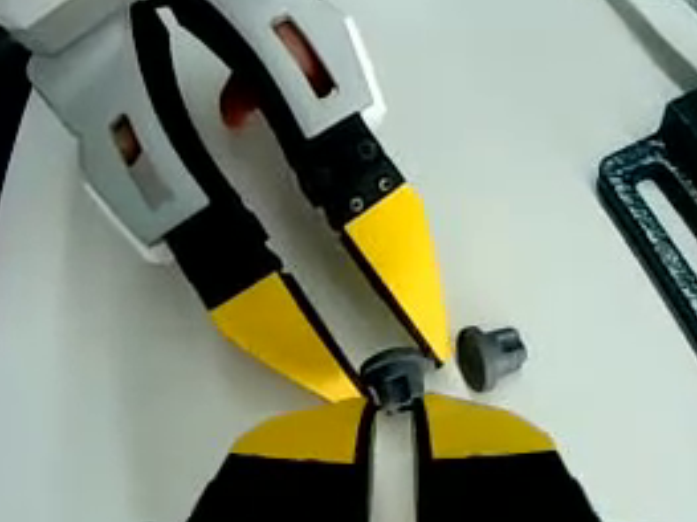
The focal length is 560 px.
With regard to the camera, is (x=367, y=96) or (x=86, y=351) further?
(x=86, y=351)

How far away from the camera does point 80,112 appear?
13.5 centimetres

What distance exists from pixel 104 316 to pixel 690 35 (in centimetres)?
26.3

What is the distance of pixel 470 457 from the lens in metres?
0.09

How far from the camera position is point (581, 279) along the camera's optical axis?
15.8 centimetres

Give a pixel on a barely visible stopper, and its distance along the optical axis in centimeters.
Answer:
(388, 382), 14.4 centimeters

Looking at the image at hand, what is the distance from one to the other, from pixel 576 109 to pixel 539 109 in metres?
0.01

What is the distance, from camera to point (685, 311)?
13.9cm

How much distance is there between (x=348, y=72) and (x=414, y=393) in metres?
0.09

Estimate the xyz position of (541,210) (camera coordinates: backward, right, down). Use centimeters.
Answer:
(-17.3, 6.2, -1.5)

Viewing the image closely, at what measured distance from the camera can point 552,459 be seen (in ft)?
0.28

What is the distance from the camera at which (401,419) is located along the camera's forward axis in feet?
0.51

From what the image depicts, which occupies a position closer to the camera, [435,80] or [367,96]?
[367,96]

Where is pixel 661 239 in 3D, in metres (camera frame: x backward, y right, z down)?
(-0.149, 0.092, -0.002)

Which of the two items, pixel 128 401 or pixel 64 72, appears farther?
pixel 128 401

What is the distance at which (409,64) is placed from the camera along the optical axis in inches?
8.86

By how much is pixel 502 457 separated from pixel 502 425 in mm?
11

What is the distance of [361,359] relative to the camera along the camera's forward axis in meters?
0.17
